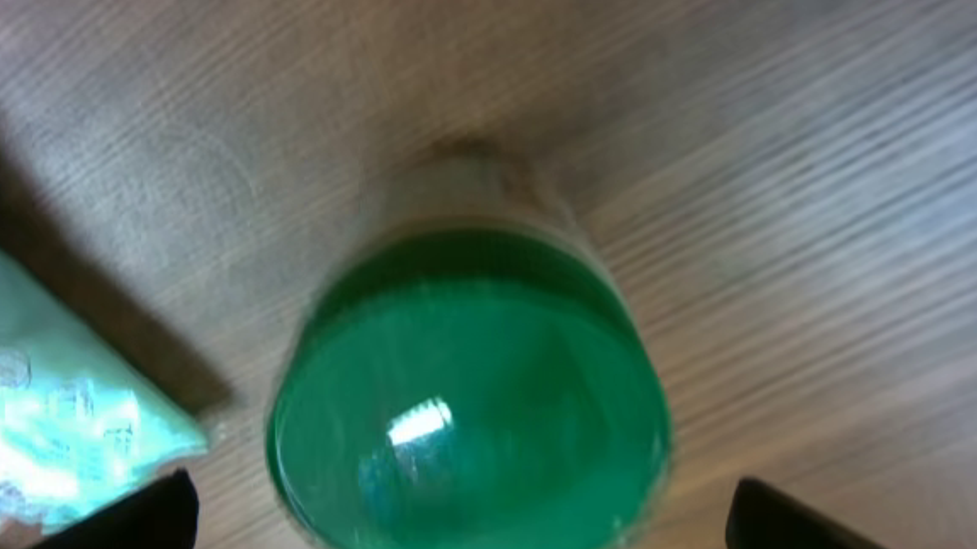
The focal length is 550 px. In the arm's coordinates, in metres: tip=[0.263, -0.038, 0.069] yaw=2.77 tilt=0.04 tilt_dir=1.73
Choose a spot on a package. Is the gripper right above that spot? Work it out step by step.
Package: at (53, 429)
Spot straight below the gripper: (460, 503)
Gap right in the picture ≈ -0.117 m
Gap up in the picture ≈ -0.030 m, ignoring height (the point only appears above the landing spot because of the viewpoint)
Picture right, in the arm's axes = (cos(yaw), sin(yaw)) = (cos(2.77), sin(2.77)) = (-0.932, 0.363)
Picture up, in the arm's axes = (-sin(yaw), cos(yaw)) = (-0.363, -0.932)
Move = gap right × picture right + gap up × picture up = -0.117 × (-0.932, 0.363) + (-0.030) × (-0.363, -0.932) = (0.120, -0.015) m
Target = tip + move = (0.263, -0.038) + (0.120, -0.015) = (0.383, -0.053) m
Distance to move = √(0.120² + (-0.015)²) = 0.121 m
Lined up (within 0.02 m)? 0.121 ≥ 0.02, so no
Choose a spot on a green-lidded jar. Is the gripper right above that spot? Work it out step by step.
Green-lidded jar: at (469, 427)
Spot straight below the gripper: (460, 503)
Gap right in the picture ≈ 0.001 m
Gap up in the picture ≈ 0.017 m
Picture right, in the arm's axes = (cos(yaw), sin(yaw)) = (cos(2.77), sin(2.77)) = (-0.932, 0.363)
Picture up, in the arm's axes = (-sin(yaw), cos(yaw)) = (-0.363, -0.932)
Move = gap right × picture right + gap up × picture up = 0.001 × (-0.932, 0.363) + 0.017 × (-0.363, -0.932) = (-0.007, -0.015) m
Target = tip + move = (0.263, -0.038) + (-0.007, -0.015) = (0.256, -0.053) m
Distance to move = √((-0.007)² + (-0.015)²) = 0.017 m
Lined up (within 0.02 m)? 0.017 < 0.02, so yes
